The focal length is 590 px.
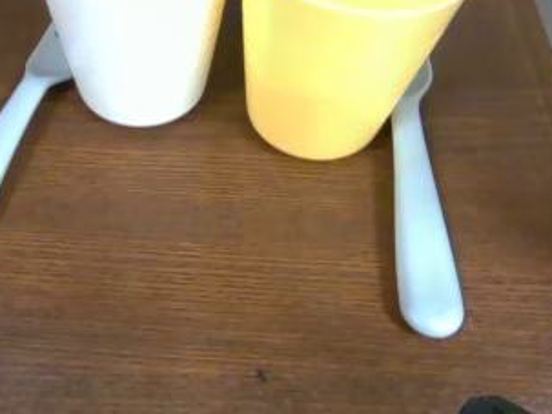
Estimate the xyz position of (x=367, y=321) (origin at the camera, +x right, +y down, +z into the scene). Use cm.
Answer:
(3.1, 4.1, 21.4)

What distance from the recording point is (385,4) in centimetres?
23.9

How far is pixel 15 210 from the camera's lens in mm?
221

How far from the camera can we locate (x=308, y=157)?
0.824ft

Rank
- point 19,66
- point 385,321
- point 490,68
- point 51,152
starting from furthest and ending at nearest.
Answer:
1. point 490,68
2. point 19,66
3. point 51,152
4. point 385,321

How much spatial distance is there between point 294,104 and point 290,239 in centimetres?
5.1

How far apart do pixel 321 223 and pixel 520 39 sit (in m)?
0.156

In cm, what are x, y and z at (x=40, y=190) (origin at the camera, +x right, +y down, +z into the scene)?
(-9.5, -0.7, 22.8)

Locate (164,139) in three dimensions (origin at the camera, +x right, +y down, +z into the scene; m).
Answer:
(-0.048, -0.029, 0.250)

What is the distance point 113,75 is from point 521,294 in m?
0.171

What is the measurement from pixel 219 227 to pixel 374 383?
79 millimetres

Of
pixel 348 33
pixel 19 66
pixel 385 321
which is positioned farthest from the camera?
pixel 19 66

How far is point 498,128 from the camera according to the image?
0.276 meters

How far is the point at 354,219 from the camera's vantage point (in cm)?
23.9

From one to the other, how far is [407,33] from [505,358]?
0.375ft

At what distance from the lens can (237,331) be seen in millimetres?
206

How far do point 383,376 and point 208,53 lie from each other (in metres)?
0.137

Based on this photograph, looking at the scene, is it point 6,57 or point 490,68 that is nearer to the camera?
point 6,57

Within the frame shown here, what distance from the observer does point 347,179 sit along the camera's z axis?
0.250m

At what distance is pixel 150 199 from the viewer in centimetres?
23.2

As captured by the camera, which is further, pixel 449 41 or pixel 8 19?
pixel 449 41

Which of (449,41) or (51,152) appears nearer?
(51,152)

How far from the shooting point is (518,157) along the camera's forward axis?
0.268 meters
